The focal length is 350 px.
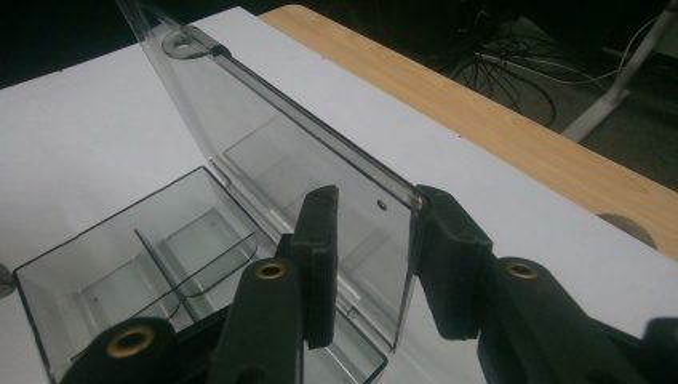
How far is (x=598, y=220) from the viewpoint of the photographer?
10.64 inches

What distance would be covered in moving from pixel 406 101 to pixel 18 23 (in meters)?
0.505

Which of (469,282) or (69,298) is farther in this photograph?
(69,298)

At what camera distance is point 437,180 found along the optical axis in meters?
0.299

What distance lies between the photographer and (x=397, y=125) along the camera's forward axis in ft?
1.127

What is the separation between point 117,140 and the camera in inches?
13.27

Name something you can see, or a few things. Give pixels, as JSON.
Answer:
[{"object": "raised lid", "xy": [304, 168]}]

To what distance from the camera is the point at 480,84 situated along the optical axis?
5.072 feet

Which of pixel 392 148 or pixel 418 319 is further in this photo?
pixel 392 148

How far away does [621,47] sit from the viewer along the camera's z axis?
135.6 centimetres

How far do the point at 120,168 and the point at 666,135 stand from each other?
70.17 inches

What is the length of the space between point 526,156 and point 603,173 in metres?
0.069

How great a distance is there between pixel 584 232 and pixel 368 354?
190mm

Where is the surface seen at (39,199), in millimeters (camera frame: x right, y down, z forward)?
(-253, 6, 291)

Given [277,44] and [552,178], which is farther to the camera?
[277,44]

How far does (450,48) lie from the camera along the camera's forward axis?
5.031 feet

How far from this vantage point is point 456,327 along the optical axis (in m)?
0.078

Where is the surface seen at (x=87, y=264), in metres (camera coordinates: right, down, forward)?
(-0.166, 0.048, 0.228)
